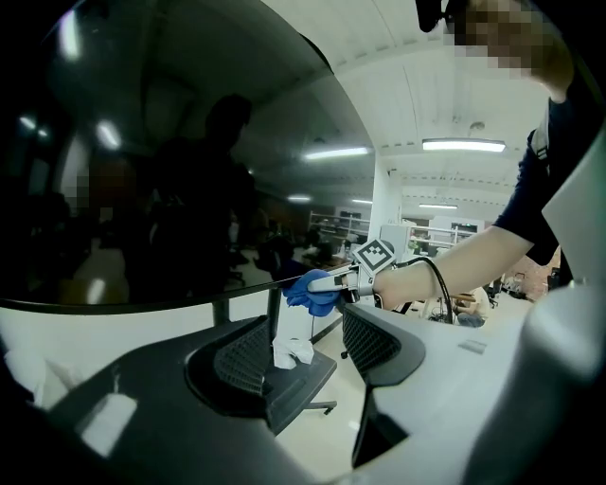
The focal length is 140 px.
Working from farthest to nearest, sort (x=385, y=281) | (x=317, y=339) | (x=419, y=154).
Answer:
(x=419, y=154) → (x=317, y=339) → (x=385, y=281)

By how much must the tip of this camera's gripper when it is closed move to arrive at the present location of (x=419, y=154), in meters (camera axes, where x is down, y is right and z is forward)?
(-1.480, 1.920, 1.688)

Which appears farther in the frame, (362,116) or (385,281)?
(362,116)

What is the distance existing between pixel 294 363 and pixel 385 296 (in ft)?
1.482

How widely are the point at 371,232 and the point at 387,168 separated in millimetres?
1892

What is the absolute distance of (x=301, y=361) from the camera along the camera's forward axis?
0.456 metres

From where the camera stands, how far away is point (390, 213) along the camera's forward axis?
2.889 meters

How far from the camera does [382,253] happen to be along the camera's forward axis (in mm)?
265

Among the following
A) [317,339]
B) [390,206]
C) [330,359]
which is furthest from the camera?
[390,206]

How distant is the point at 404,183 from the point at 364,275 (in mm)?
4112

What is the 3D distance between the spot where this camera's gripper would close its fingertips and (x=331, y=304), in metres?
0.217

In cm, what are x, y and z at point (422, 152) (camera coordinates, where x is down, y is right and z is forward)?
(-143.8, 194.7, 174.1)

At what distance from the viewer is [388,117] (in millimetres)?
1482

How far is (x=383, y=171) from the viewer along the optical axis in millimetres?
2442

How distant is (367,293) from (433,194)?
5.243 m

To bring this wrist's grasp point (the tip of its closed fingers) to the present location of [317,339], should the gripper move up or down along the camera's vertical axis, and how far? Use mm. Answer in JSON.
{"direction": "down", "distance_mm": 1025}

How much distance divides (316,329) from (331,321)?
0.299 m

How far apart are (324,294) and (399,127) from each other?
8.633 feet

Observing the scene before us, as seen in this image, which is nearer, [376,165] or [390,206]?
[376,165]

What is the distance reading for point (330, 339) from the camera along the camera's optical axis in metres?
1.392

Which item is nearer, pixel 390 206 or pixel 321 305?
pixel 321 305

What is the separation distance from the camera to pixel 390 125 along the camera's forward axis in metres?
1.611

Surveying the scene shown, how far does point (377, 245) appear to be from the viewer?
0.907ft

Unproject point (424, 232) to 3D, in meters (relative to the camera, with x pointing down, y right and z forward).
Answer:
(-0.242, 4.012, 3.967)

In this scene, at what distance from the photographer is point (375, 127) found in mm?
1754

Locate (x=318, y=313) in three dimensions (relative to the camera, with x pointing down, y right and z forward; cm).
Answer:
(16.7, 3.1, 30.3)
